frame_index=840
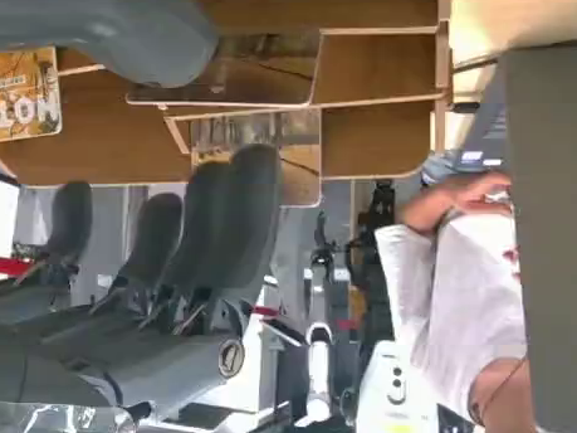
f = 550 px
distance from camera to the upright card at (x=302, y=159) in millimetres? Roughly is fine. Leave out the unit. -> 221
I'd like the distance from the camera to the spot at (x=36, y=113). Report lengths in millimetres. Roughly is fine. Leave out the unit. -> 201
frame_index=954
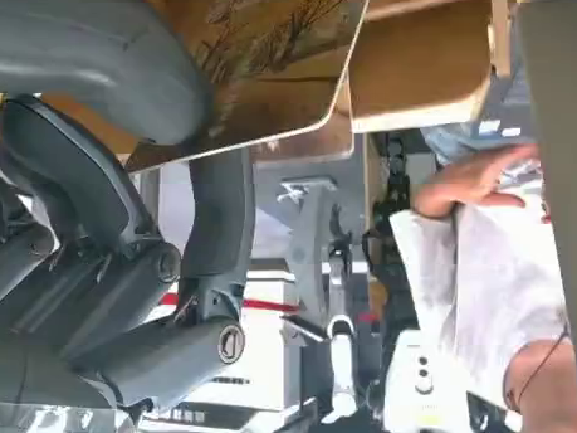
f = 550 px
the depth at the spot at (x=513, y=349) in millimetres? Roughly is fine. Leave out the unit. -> 935
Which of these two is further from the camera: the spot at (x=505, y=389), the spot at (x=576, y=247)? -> spot at (x=505, y=389)
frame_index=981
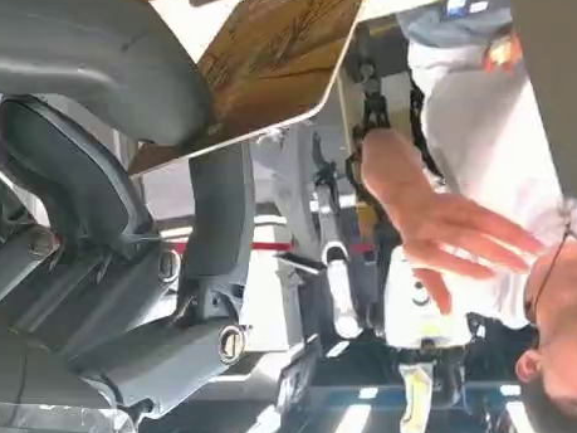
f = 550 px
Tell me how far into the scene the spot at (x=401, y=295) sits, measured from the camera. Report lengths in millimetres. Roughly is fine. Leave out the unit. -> 2024
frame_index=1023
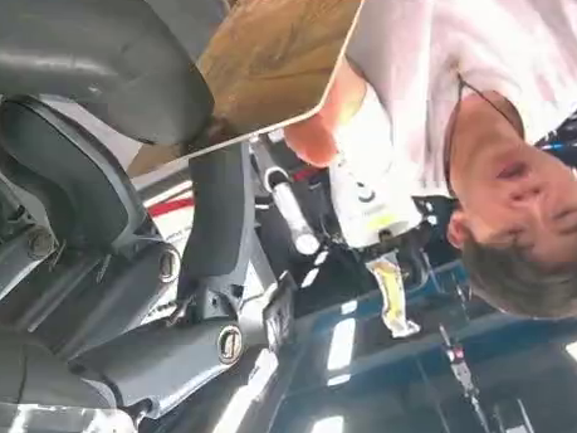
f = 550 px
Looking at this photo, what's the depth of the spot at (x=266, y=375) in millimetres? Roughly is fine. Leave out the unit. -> 5011
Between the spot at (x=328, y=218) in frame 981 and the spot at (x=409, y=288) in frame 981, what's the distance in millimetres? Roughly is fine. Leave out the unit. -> 409
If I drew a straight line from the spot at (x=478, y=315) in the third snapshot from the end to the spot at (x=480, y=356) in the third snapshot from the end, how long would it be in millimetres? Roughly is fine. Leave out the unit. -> 68
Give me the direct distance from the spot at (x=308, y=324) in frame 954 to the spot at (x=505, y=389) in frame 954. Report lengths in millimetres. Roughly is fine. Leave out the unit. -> 2349
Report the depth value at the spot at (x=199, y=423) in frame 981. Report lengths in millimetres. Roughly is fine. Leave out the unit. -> 5348
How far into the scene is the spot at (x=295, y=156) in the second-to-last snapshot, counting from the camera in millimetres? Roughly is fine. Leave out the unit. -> 3543
